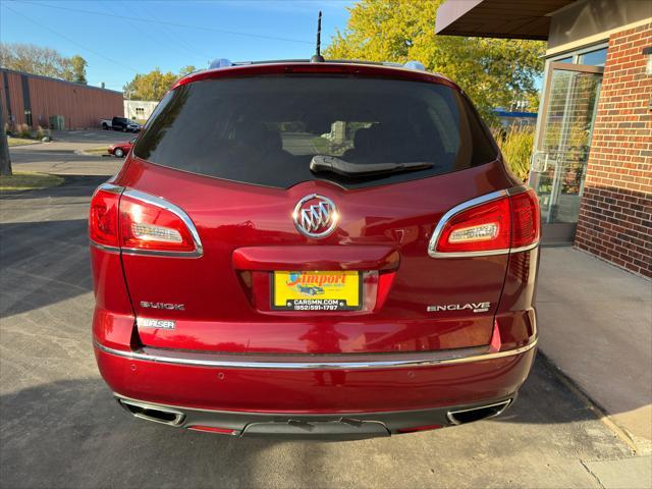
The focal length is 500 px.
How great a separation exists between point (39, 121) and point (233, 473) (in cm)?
5810

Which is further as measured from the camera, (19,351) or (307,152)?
(19,351)

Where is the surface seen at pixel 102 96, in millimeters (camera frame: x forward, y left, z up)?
(69375, 30841, 20444)

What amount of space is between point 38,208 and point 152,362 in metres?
9.05

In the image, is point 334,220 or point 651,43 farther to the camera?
point 651,43

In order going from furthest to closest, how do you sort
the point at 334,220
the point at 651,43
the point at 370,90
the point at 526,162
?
1. the point at 526,162
2. the point at 651,43
3. the point at 370,90
4. the point at 334,220

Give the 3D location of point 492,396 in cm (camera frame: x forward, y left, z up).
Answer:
(206, -68, -62)

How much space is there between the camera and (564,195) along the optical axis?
7750 millimetres

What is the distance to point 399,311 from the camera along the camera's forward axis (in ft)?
6.36

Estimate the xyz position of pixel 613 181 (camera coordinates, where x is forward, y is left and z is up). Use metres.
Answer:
(6.28, -3.59, 0.78)

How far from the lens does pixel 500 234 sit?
198 cm

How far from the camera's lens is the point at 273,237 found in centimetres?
189

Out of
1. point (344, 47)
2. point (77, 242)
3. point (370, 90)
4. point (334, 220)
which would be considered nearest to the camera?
point (334, 220)

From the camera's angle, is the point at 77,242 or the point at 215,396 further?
the point at 77,242

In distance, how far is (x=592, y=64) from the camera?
726 centimetres

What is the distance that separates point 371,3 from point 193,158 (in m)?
23.7

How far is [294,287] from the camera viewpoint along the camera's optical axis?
1908 millimetres

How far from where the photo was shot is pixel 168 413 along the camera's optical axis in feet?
6.68

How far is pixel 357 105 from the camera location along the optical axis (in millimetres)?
2174

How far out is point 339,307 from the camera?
1.93 meters

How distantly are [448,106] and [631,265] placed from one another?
15.5 feet

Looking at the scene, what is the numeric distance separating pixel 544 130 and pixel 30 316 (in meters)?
7.11

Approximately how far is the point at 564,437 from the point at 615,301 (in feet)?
8.31
